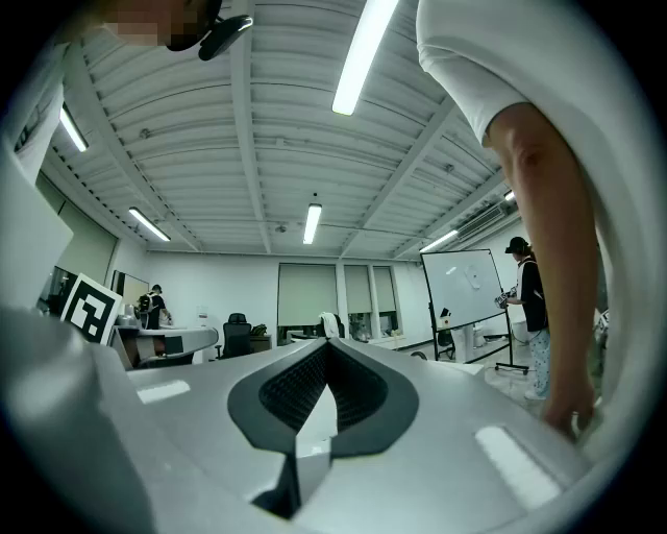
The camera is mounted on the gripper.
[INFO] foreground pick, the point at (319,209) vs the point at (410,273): point at (319,209)
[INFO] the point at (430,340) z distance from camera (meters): 4.1
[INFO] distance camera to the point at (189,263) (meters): 3.3
